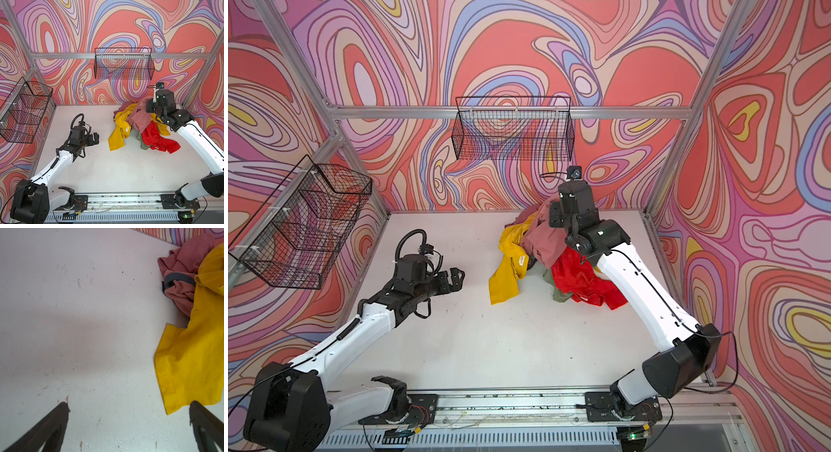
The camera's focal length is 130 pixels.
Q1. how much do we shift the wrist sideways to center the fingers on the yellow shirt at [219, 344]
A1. 15.9 cm to the right

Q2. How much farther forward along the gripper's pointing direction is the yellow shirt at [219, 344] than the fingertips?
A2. 12.4 cm

